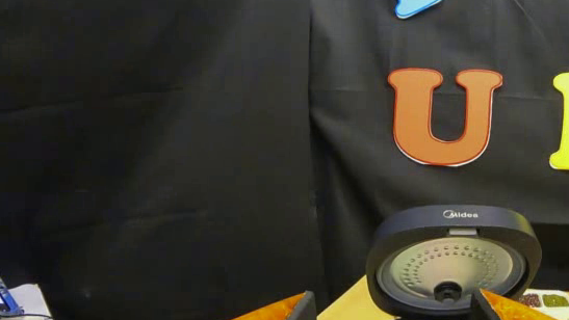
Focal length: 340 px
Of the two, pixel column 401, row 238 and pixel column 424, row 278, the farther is pixel column 424, row 278.
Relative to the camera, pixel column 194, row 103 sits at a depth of 80.6 cm.
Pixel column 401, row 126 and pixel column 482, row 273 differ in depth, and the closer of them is pixel column 482, row 273.
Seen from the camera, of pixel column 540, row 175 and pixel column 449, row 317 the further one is pixel column 540, row 175.
